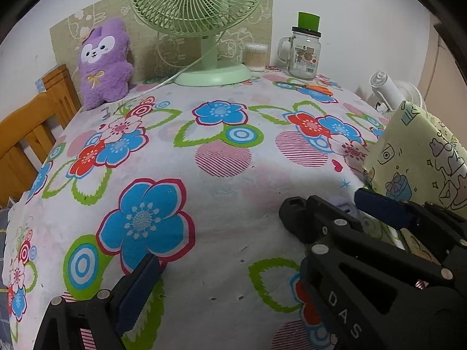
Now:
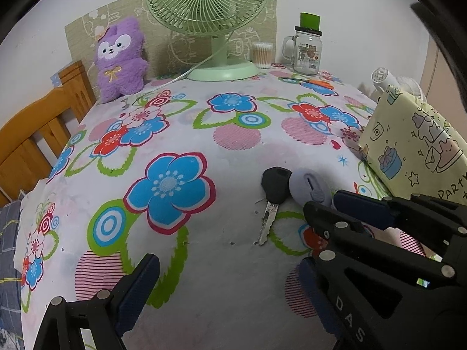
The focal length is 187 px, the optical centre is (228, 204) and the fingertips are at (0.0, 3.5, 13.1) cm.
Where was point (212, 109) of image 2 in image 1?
[197, 121]
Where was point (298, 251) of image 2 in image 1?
[288, 307]
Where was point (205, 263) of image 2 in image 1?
[184, 320]
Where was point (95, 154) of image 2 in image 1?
[71, 174]
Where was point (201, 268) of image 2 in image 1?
[179, 325]
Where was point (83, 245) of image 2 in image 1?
[59, 284]
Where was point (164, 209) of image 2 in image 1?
[137, 253]
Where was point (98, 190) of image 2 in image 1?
[71, 222]
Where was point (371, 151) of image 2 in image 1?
[377, 175]
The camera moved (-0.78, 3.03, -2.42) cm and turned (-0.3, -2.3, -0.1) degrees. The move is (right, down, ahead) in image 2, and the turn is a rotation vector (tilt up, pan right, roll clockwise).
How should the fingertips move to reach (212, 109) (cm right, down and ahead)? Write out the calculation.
Match in image 1: (197, 121)
Lens distortion: too large to triangulate
Estimated depth ≈ 24.4 cm
Right of the camera ≈ -2.4 cm
Down from the camera ≈ -13.7 cm
From the fingertips = (right, down, depth) - fingertips = (-2.4, -13.7, 24.4) - (0.0, 3.5, 13.1) = (-2.4, -17.2, 11.3) cm
Between the fingers? no
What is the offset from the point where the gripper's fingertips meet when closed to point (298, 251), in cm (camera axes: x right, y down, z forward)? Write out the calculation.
Match in image 1: (288, 307)
Lens distortion: too large to triangulate
Estimated depth ≈ 12.2 cm
Right of the camera ≈ 4.9 cm
Down from the camera ≈ 3.3 cm
From the fingertips = (right, down, depth) - fingertips = (4.9, 3.3, 12.2) - (0.0, 3.5, 13.1) = (4.9, -0.2, -0.9) cm
Between the fingers? maybe
